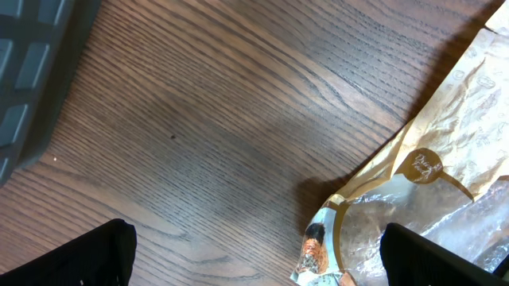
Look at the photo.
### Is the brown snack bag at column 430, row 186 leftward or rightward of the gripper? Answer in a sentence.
With respect to the fingers, the brown snack bag at column 430, row 186 is located on the right.

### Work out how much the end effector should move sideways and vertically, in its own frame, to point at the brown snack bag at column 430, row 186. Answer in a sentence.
The alignment correction needed for the brown snack bag at column 430, row 186 in the gripper's frame is 11.0cm right and 2.2cm down.

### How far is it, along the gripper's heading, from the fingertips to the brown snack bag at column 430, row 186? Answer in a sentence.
Measured along the approach axis, the fingertips are short of the brown snack bag at column 430, row 186 by 6.1cm.

